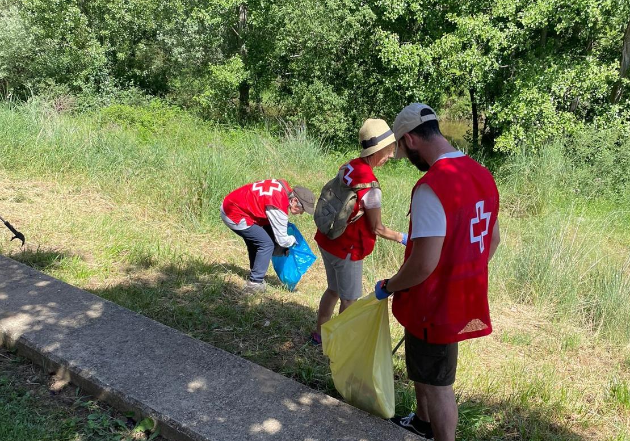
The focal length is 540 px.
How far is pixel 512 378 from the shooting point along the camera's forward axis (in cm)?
360

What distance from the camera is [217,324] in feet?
12.7

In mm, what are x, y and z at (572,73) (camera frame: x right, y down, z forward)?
(5383, -3067, 11208)

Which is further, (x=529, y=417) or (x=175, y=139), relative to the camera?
(x=175, y=139)

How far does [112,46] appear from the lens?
714 inches

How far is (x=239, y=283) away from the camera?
4.82 m

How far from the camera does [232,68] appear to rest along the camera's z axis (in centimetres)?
1555

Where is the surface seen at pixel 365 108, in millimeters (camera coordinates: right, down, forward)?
(1407, -3130, 15114)

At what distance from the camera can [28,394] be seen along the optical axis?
2864 millimetres

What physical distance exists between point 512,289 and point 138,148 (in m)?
6.06

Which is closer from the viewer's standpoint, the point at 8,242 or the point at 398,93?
the point at 8,242

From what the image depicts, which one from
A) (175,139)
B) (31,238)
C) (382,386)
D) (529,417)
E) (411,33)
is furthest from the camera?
(411,33)

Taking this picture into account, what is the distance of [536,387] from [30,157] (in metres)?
7.16

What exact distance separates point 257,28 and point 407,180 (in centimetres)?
746

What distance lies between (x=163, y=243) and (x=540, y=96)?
29.8ft

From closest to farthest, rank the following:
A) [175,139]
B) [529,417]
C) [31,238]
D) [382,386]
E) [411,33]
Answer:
1. [382,386]
2. [529,417]
3. [31,238]
4. [175,139]
5. [411,33]

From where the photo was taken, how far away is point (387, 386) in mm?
2619

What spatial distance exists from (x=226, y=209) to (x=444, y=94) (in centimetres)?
1047

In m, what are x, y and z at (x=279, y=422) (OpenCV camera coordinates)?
(-0.17, 0.98, 2.61)

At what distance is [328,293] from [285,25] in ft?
39.2

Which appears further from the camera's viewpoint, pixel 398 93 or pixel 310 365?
pixel 398 93

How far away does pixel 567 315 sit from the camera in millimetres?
4995

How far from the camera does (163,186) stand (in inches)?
270
